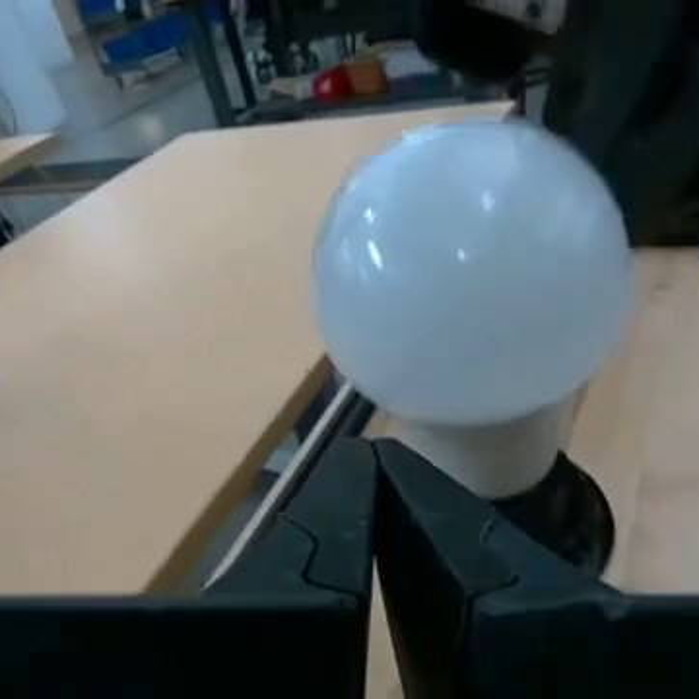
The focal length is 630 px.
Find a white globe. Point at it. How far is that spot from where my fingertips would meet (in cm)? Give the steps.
Where the fingertips would meet: at (372, 465), depth ≈ 11.0 cm
White globe: at (474, 255), depth ≈ 10.9 cm
Ahead = object depth - fingertip depth = 10.9 - 11.0 = -0.1 cm
Right of the fingertips ≈ 1.8 cm
Down from the fingertips ≈ -3.6 cm
Straight-line distance = √(ahead² + right² + down²) = √((-0.1)² + 1.8² + (-3.6)²) = 4.0 cm
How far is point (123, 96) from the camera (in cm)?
508.4
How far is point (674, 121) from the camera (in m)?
0.13
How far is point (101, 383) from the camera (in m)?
0.62
